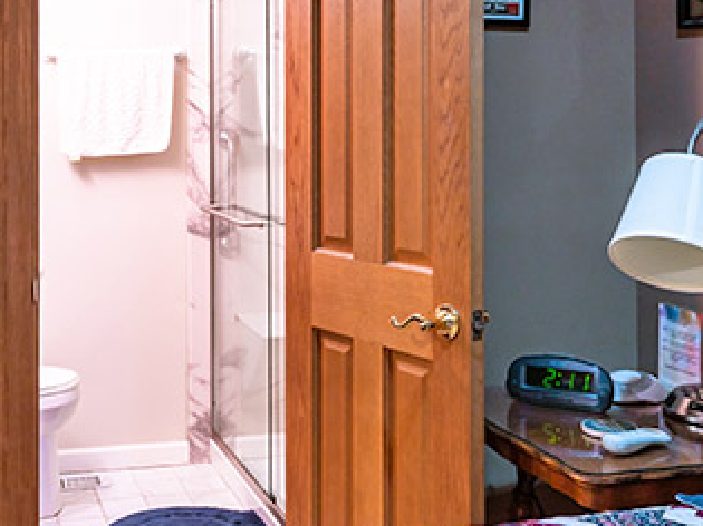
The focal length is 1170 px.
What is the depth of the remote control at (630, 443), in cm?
231.8
